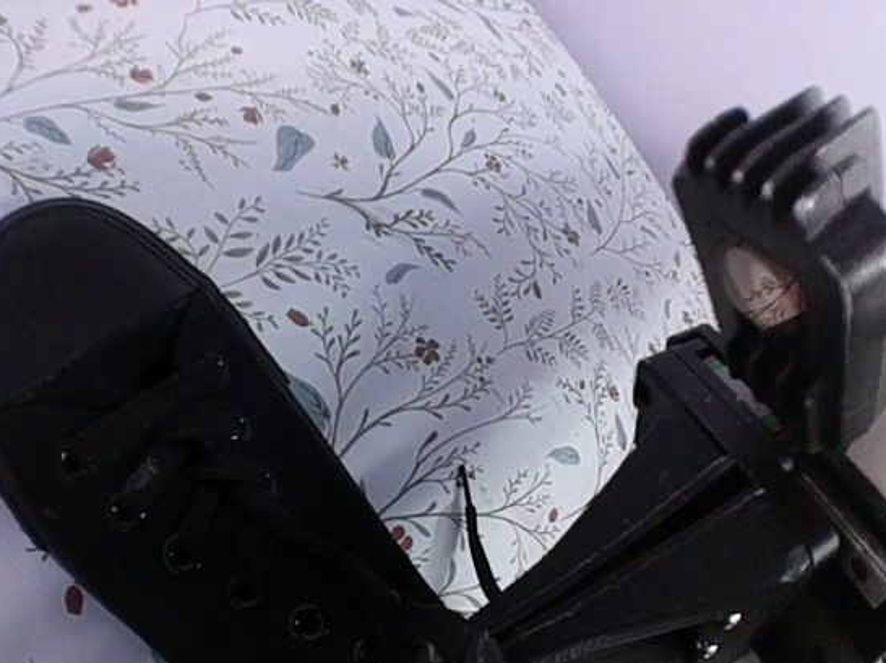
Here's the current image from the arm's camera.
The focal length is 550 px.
Stitching this image onto the right end of a panorama, would the shoe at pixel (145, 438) sit nearer the stitch line than the far edge?
yes
Which of the image's two halves, left or right, should you print if you want the shoe in the print?
left
